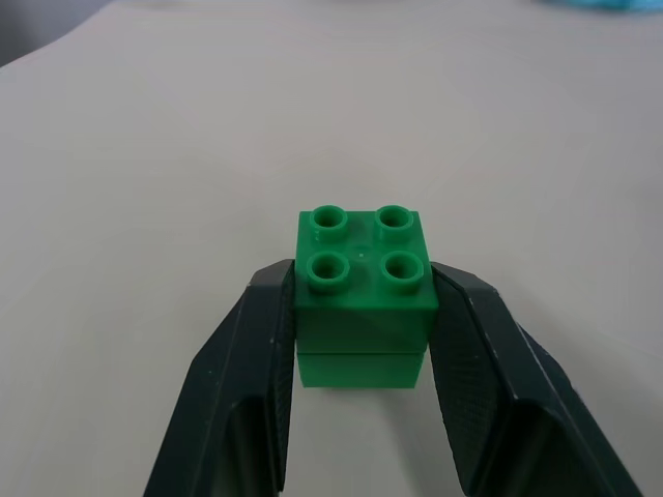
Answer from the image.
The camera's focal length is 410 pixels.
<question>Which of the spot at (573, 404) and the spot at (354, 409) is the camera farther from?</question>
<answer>The spot at (354, 409)</answer>
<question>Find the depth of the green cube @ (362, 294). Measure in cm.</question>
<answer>Approximately 8.7 centimetres</answer>
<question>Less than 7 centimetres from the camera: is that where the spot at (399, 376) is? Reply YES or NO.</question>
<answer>NO</answer>
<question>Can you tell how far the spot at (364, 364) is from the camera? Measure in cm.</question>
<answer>Approximately 10.4 centimetres</answer>
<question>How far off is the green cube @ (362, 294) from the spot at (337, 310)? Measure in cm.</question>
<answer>Approximately 0.6 centimetres</answer>
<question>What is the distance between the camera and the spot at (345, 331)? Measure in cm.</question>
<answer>Approximately 9.2 centimetres</answer>
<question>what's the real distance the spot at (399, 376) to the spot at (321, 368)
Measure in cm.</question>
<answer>Approximately 1.9 centimetres</answer>
